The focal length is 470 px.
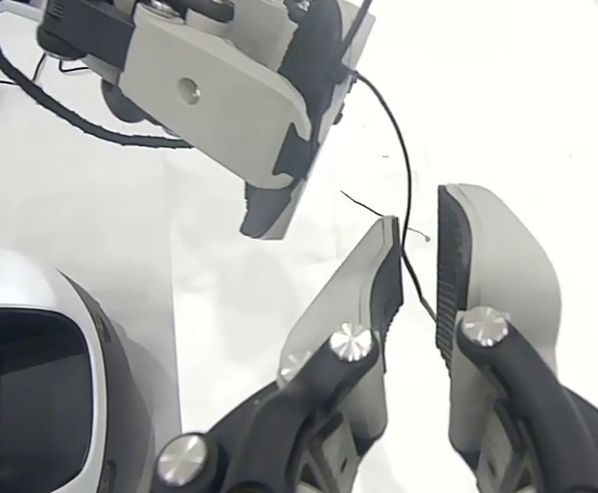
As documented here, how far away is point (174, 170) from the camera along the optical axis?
0.48 meters

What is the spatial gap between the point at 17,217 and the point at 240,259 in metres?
1.10

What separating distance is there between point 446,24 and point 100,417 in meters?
0.77

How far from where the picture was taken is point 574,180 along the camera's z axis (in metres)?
0.45

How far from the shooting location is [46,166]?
138.8 cm

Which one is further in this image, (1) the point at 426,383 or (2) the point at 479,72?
(2) the point at 479,72

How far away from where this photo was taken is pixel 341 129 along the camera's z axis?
49.7cm

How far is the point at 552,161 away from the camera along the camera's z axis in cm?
45.9

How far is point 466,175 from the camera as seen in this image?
18.09 inches

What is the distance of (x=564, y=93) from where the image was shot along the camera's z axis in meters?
0.51

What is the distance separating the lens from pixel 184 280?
426 mm

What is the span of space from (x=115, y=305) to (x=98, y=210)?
0.28 m

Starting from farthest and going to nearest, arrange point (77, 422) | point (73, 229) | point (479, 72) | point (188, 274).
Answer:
point (73, 229) > point (77, 422) > point (479, 72) > point (188, 274)

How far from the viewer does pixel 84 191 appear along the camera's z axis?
4.375 ft

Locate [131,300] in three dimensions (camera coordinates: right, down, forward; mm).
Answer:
(-379, 121, 1176)

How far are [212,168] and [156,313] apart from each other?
74.9 cm

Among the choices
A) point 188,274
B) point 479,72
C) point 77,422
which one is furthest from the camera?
point 77,422

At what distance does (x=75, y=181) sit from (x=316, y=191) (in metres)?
1.08

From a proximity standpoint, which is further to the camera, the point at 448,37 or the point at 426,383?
the point at 448,37

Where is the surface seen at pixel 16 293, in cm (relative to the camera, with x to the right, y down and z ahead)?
(-43.6, 7.1, 81.3)

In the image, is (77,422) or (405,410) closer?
(405,410)

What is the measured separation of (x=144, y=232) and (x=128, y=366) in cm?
36.3

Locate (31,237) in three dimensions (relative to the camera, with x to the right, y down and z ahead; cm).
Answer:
(-65.5, -2.7, 127.9)
